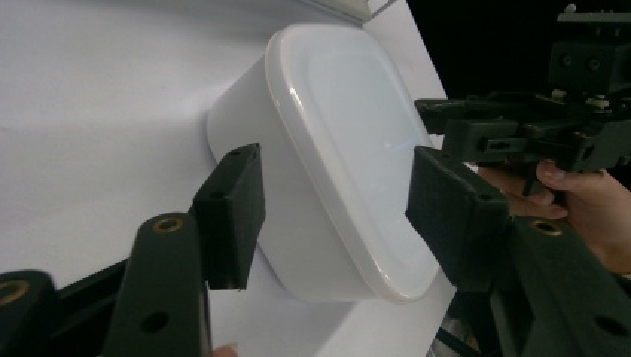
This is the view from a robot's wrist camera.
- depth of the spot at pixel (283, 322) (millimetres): 155
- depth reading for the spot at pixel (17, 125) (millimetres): 104
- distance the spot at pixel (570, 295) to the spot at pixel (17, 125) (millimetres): 152
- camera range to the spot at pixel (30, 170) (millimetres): 102
